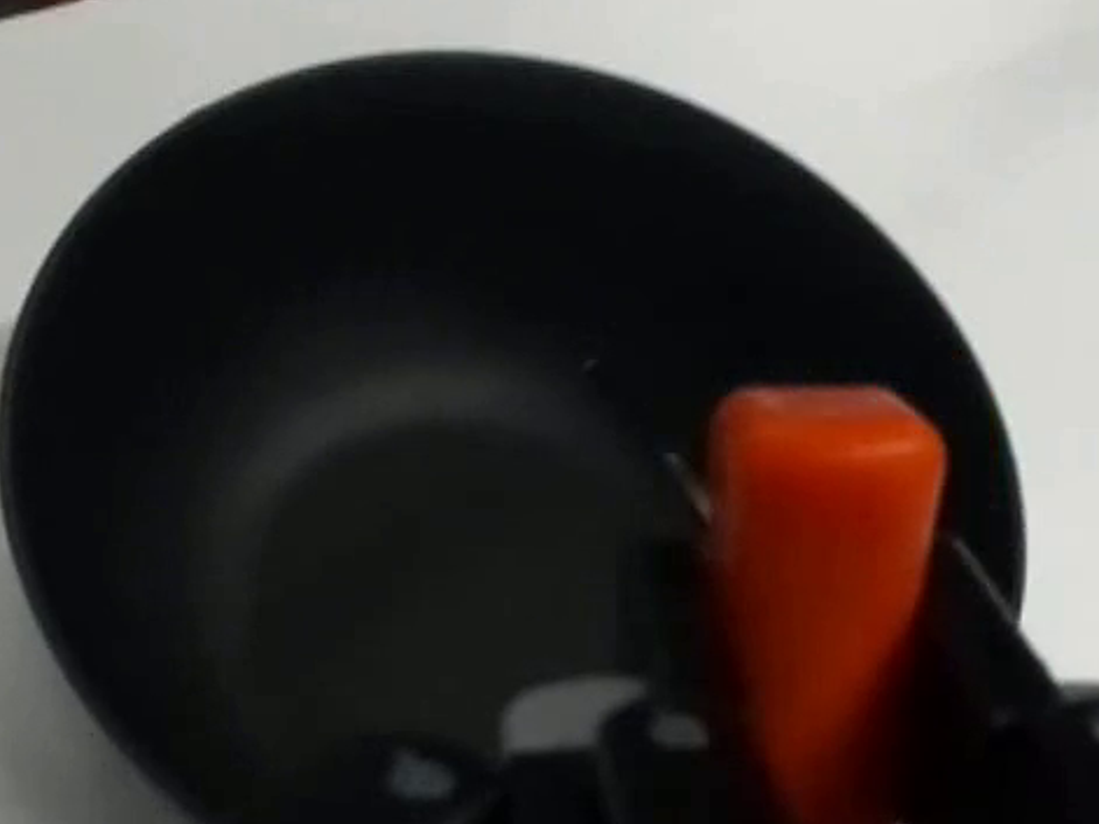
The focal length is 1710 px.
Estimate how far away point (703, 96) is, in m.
0.473
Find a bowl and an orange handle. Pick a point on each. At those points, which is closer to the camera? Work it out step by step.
Bowl: at (409, 580), depth ~ 34.7 cm
Orange handle: at (827, 533), depth ~ 14.4 cm
Compare the depths: 14.4 < 34.7
Answer: orange handle
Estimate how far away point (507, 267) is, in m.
0.365
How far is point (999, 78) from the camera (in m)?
0.503
